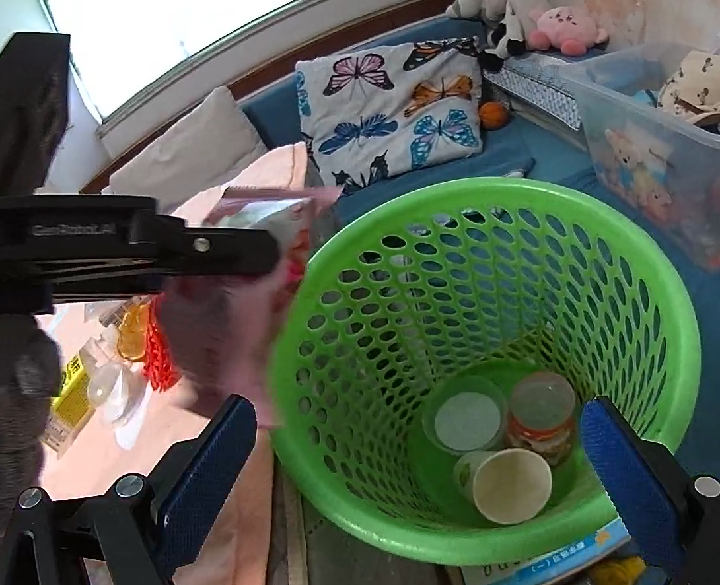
the depth at the point at (205, 166)? Roughly is fine.
Maybe 4 feet.
the depth at the point at (287, 92)? Roughly is fine.
Maybe 4 feet.
the depth at the point at (258, 72)? Roughly is fine.
Maybe 5 feet.
the depth at the point at (394, 247)? Roughly is fine.
Maybe 1 foot.
the depth at the point at (292, 138)? Roughly is fine.
Maybe 4 feet.
Need to know the nearer one: the point at (417, 321) or the point at (376, 562).
That's the point at (376, 562).
The point at (258, 72) is how far from the point at (417, 321)? Roughly is fine.
The distance is about 5 feet.
How far apart are the point at (287, 92) and the point at (376, 562) in real space, point to point? Roughly is fine.
Just about 4 feet.
